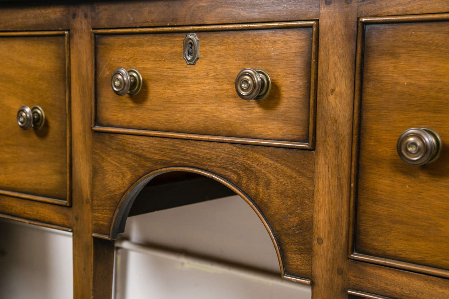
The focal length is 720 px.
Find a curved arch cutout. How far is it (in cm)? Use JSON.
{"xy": [148, 177], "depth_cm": 105.8}
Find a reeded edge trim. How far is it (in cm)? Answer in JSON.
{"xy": [208, 28], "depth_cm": 97.6}
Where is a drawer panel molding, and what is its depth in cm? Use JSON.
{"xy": [210, 83], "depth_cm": 98.2}
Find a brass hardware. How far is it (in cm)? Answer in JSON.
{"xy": [419, 145], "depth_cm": 83.4}
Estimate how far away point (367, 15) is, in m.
0.871
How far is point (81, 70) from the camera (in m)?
1.104
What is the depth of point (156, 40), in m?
1.027
